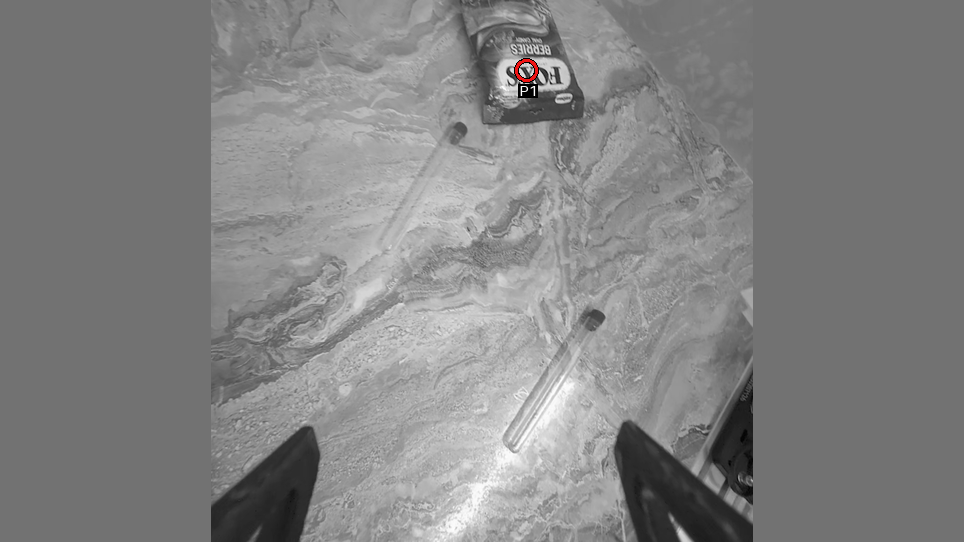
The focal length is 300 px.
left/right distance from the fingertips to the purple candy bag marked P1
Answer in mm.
right by 67
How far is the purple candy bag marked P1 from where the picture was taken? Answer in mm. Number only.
349
